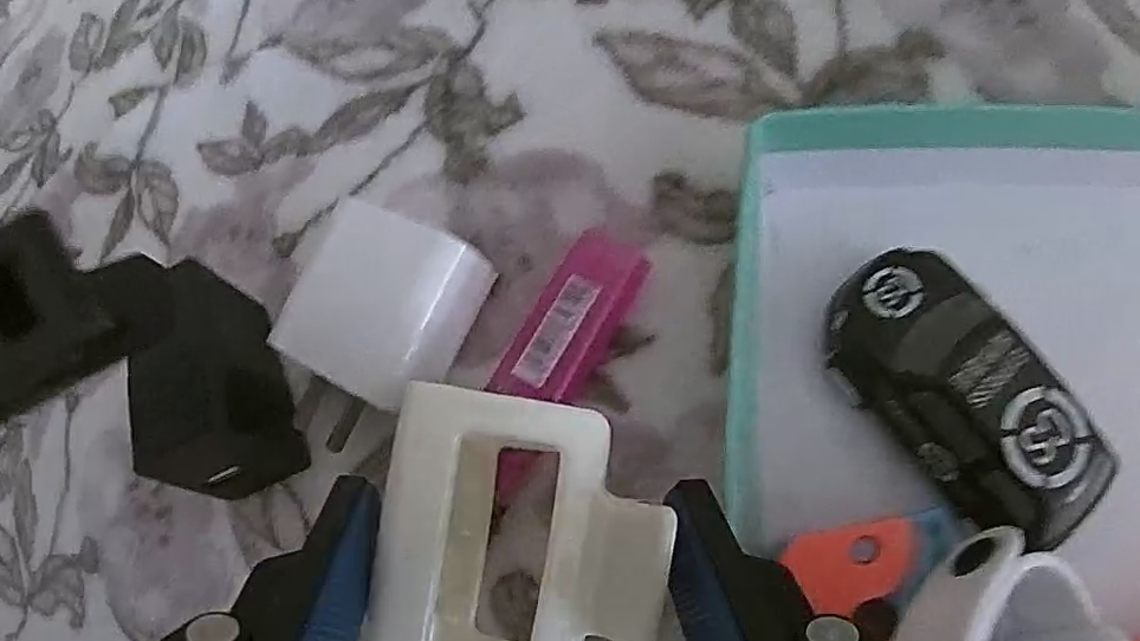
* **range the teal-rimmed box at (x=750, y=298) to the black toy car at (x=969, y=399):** 4.8 centimeters
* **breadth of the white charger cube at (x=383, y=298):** 4.4 centimeters
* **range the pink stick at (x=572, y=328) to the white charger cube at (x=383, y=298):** 4.4 centimeters
